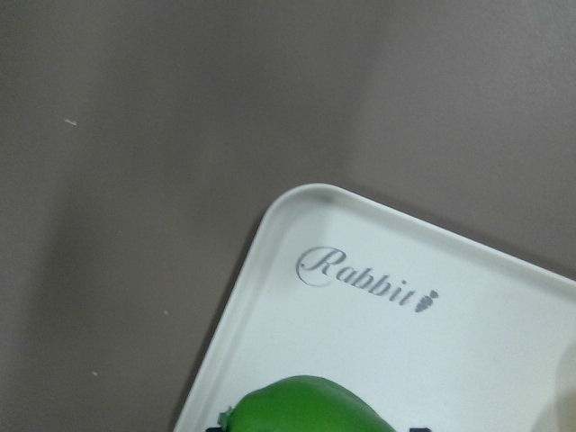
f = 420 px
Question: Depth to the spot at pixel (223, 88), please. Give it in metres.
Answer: The depth is 0.258 m.

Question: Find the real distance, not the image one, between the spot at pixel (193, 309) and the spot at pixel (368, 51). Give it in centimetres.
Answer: The distance is about 19.3 cm.

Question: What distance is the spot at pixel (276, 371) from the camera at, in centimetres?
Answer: It's about 26.4 cm away.

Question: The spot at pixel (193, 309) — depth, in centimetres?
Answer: 26.6 cm, roughly.

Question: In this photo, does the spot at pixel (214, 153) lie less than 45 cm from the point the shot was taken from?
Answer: yep

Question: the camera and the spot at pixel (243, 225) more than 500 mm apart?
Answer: nope

